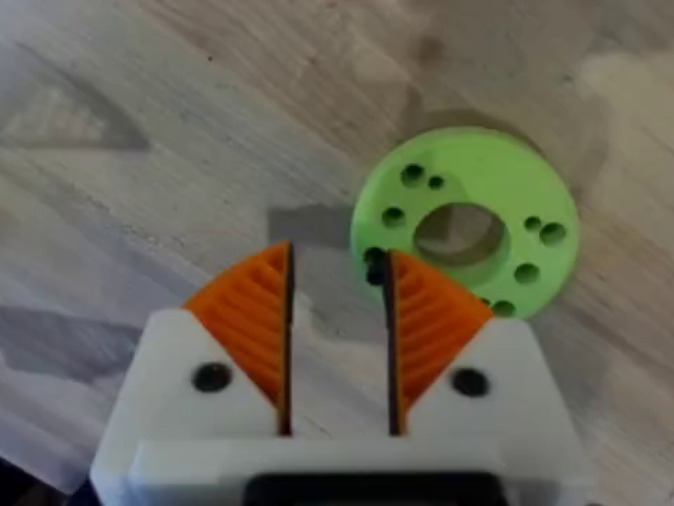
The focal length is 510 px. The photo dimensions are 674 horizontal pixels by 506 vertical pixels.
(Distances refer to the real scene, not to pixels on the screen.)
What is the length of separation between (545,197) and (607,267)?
5.4 cm

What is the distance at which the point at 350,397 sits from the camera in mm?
270

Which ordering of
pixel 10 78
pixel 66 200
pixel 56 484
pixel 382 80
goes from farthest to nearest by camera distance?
pixel 56 484
pixel 66 200
pixel 10 78
pixel 382 80

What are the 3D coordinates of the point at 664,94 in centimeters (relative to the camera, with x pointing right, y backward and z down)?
(12.1, -18.9, -5.8)

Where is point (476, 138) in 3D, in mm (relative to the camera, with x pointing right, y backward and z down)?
(51, -188, -42)

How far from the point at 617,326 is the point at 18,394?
330 mm

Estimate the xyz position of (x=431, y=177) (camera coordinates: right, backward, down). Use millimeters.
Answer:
(37, -201, -29)

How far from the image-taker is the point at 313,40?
20.0 centimetres

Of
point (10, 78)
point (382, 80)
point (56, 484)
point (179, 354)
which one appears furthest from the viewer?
point (56, 484)

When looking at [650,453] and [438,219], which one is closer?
[438,219]

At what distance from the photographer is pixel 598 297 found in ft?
0.74

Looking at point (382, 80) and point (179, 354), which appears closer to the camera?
point (179, 354)

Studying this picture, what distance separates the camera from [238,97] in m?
0.21

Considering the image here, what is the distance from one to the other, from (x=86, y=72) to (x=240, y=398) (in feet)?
0.55

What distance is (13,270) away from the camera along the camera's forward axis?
0.27 meters

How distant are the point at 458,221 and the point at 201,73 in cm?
12.4

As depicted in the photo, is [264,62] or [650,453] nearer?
[264,62]

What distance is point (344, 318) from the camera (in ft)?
0.82

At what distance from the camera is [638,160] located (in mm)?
200

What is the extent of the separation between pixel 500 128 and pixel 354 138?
0.191 ft

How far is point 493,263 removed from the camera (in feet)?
0.69

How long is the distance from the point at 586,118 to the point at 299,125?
11.3cm

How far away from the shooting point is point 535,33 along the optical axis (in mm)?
187
